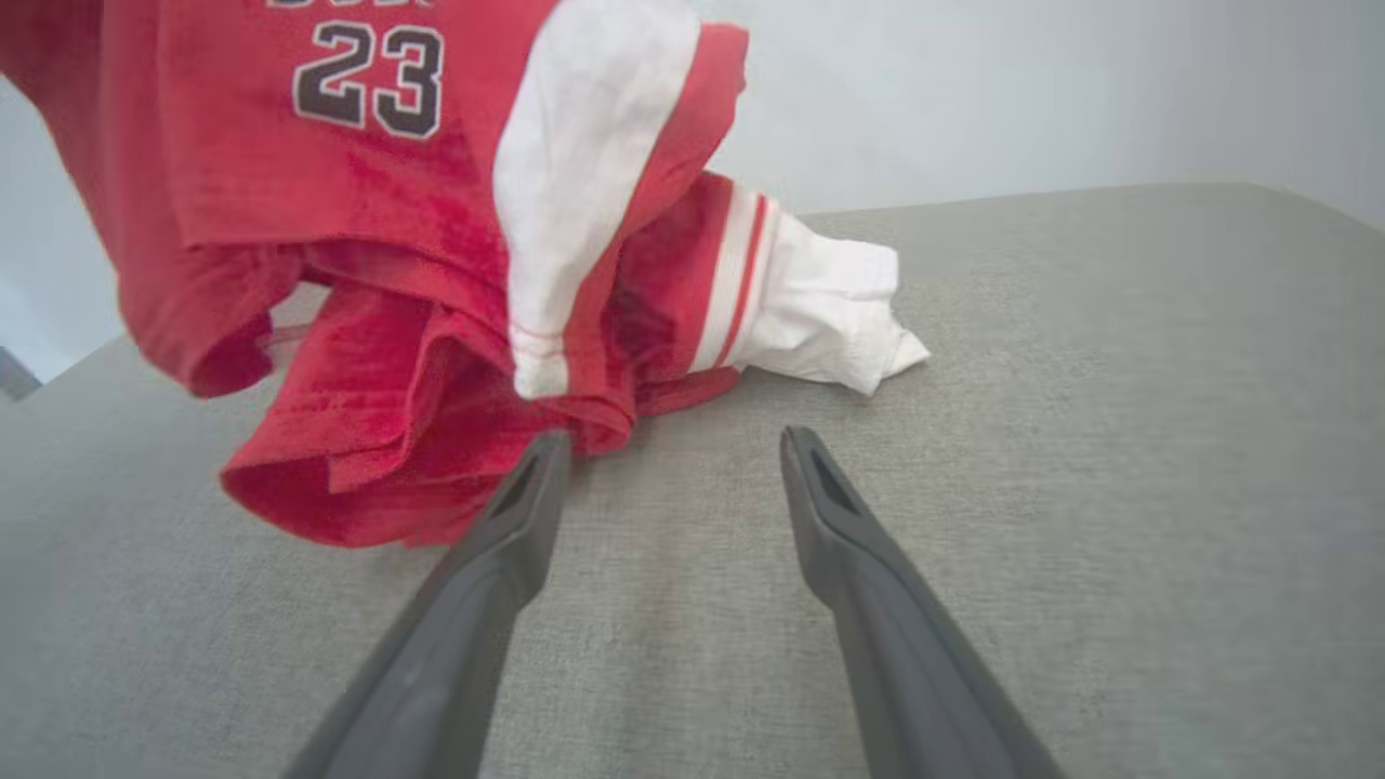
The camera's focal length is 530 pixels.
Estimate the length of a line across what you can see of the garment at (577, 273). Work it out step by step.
Actual span ≈ 24.4 cm
Endpoints: (115, 273), (898, 273)
Span in the image = 898 - 115 = 783 px
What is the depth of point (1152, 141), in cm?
47.1
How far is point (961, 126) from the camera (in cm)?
49.5
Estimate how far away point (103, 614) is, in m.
0.213
